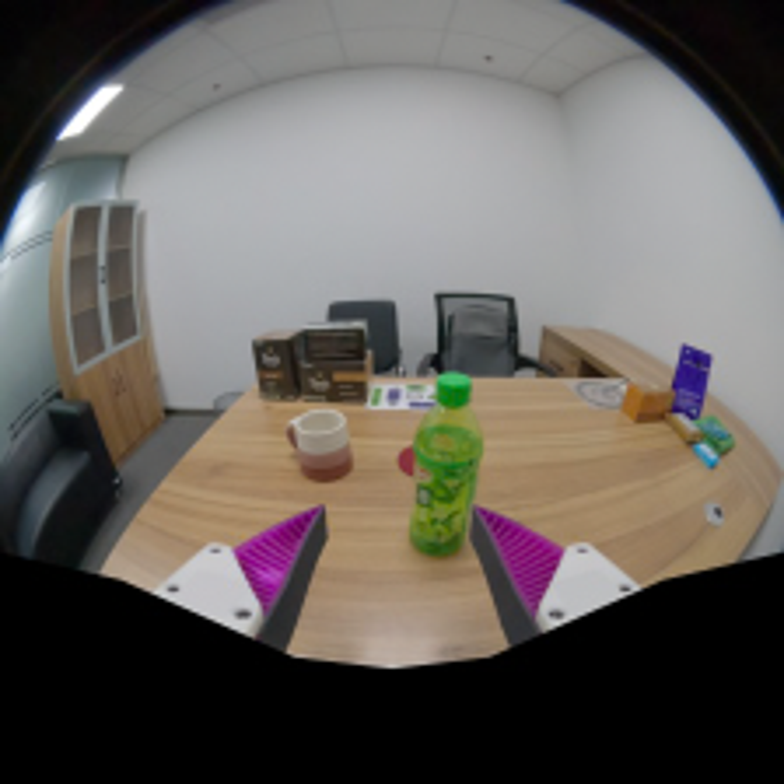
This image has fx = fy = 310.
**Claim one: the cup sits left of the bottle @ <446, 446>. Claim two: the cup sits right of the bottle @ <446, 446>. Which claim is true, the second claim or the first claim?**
the first claim

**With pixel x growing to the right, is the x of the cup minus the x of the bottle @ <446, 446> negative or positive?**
negative

